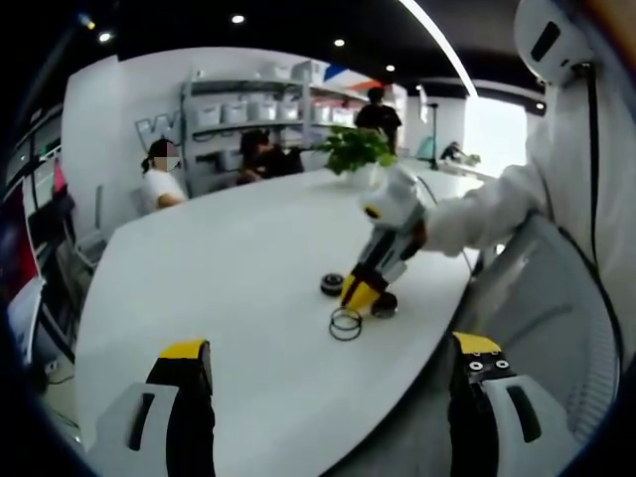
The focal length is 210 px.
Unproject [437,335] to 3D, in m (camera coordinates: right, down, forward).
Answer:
(0.157, 0.129, 0.244)

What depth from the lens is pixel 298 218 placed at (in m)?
0.639

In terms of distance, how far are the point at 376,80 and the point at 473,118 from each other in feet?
7.877

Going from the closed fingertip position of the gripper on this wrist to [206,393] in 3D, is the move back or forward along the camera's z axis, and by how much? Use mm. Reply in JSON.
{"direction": "back", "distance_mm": 50}

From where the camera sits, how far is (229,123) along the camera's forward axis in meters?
1.699

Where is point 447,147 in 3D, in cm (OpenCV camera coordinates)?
(274.8, -214.6, 379.9)

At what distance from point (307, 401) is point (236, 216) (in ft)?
2.090

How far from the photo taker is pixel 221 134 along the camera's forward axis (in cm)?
214.5

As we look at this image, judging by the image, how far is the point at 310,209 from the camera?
0.711m

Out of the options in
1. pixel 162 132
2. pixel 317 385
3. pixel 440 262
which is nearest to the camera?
pixel 317 385

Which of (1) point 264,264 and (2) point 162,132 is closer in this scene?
(1) point 264,264

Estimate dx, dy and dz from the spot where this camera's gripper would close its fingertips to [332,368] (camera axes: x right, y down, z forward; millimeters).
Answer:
(5, 88, 101)

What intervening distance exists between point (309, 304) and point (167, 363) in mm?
257

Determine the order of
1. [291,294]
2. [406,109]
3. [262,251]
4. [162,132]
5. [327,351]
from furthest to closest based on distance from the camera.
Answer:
[406,109]
[162,132]
[262,251]
[291,294]
[327,351]

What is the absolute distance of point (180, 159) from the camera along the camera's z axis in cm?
192.7

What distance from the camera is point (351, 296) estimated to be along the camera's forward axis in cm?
28.4

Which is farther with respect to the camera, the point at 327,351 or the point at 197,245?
the point at 197,245

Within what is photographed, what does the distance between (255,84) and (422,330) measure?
267.6 centimetres

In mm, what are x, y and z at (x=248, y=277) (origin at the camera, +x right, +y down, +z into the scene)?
(-143, 65, 375)

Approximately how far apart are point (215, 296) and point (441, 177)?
1657mm

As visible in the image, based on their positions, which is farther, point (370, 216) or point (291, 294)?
point (291, 294)

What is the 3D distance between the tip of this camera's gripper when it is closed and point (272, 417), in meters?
0.141

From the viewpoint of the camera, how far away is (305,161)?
142.0 cm

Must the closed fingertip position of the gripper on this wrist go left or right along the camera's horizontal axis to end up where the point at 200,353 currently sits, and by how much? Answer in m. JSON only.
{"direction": "left", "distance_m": 0.066}

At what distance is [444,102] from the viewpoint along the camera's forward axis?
3.676 m

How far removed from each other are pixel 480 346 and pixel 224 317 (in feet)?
1.045

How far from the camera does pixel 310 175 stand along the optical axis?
1.316 m
